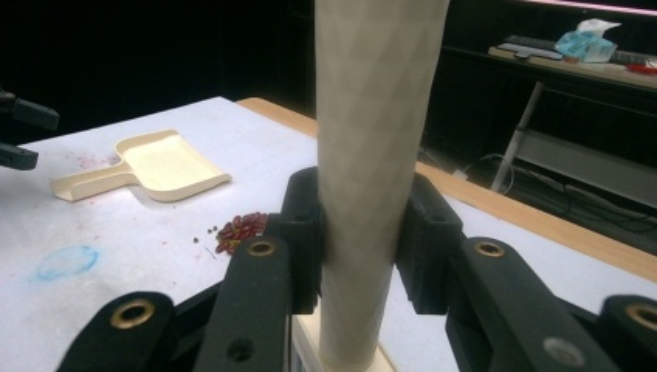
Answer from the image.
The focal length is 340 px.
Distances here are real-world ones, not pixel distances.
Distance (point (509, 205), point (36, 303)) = 56.6 centimetres
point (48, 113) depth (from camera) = 38.7 centimetres
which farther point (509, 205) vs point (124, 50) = Point (124, 50)
